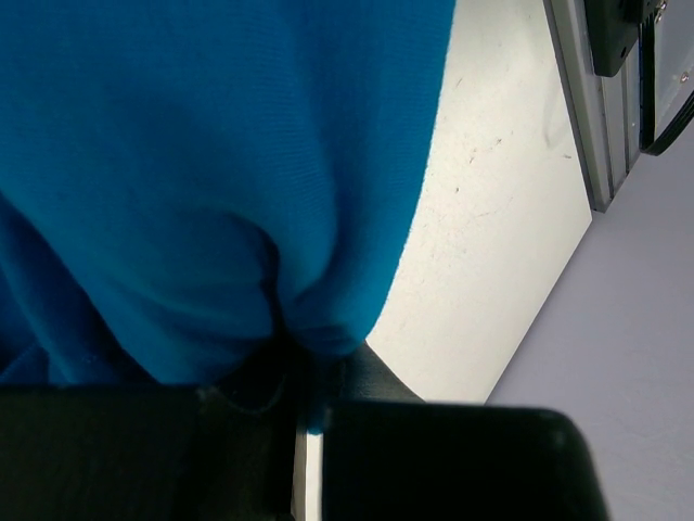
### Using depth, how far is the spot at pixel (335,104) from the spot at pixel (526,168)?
~21.3 cm

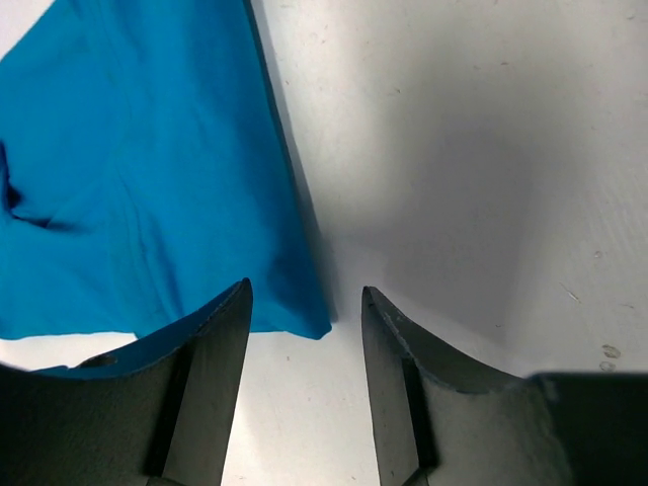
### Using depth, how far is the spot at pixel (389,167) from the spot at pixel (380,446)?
~9.3 cm

